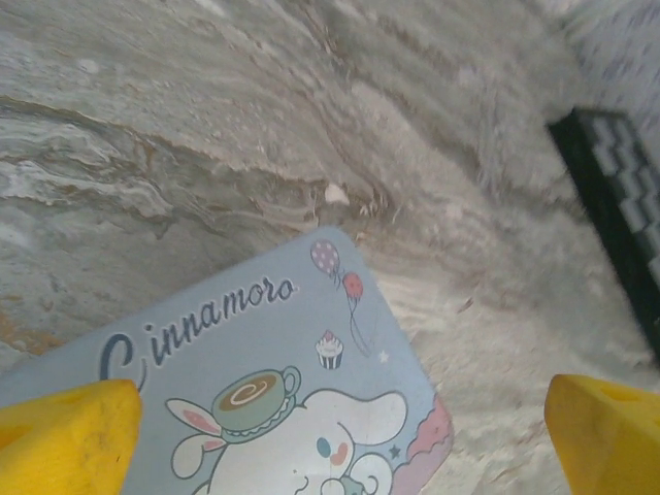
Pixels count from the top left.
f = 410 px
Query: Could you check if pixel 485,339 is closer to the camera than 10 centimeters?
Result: No.
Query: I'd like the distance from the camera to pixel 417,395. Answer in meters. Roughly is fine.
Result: Its depth is about 0.20 meters.
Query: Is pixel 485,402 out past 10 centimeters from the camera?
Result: Yes.
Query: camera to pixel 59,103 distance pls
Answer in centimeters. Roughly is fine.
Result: Roughly 23 centimeters from the viewpoint.
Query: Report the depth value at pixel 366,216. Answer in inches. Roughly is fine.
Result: It's about 13 inches away.
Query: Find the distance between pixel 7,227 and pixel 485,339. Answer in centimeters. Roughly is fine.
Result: Estimated: 34 centimeters.
